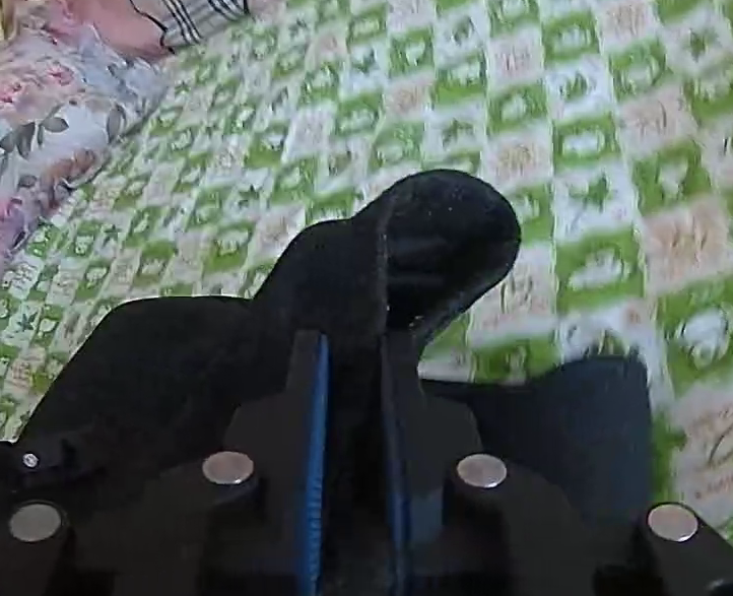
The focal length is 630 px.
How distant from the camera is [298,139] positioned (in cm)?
45.6

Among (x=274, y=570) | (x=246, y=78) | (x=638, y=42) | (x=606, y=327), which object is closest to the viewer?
(x=274, y=570)

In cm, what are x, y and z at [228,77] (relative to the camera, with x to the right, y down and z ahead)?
(-13.4, -21.0, 56.6)

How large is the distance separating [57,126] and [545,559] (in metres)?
0.696

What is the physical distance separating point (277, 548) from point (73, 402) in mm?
209

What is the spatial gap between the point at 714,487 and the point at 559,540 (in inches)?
5.40

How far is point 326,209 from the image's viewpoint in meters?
0.391

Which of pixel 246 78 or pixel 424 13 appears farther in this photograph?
pixel 246 78

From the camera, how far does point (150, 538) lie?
7.2cm

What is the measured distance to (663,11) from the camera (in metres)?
0.330

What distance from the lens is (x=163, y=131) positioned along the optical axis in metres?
0.585

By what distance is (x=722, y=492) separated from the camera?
0.170 m

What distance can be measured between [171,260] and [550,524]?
1.371ft

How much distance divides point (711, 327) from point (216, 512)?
19.5cm

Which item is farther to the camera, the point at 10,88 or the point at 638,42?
the point at 10,88

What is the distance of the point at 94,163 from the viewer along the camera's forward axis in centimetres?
62.7

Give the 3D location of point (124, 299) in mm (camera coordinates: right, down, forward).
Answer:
(-185, 5, 455)

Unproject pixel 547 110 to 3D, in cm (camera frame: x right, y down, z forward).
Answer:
(10.8, -10.8, 34.5)

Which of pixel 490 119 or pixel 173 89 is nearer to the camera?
pixel 490 119

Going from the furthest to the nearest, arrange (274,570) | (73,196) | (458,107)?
(73,196) → (458,107) → (274,570)

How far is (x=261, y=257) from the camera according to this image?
15.63 inches

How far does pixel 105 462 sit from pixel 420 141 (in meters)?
0.270

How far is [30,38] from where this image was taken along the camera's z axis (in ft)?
2.193
